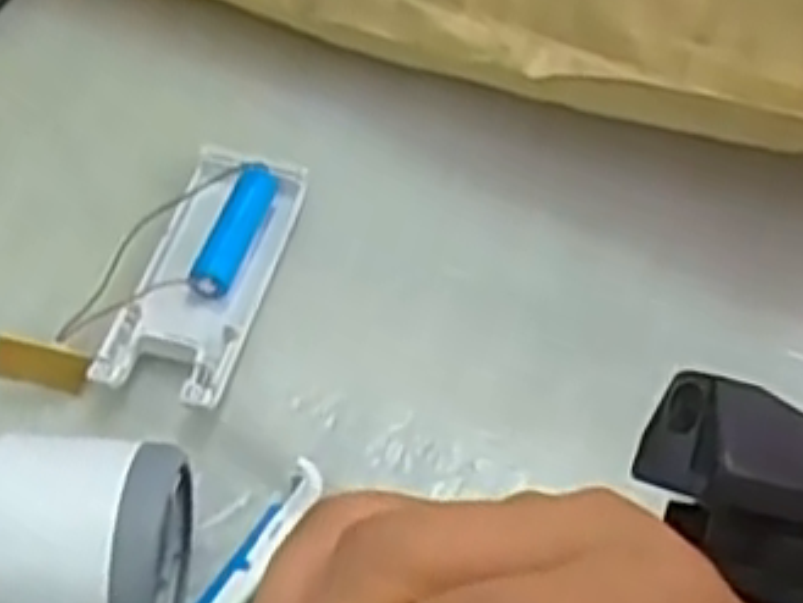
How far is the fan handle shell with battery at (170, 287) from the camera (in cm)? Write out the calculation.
Opposite edges: (216, 149), (116, 389)
Physical span ≈ 8.5 cm
Apparent span = sqrt((216 - 116)^2 + (389 - 149)^2) = 260 px
Focal length ≈ 1410 px
Depth = focal length * physical span / apparent span = 1410 * 8.5 / 260 = 46.1 cm
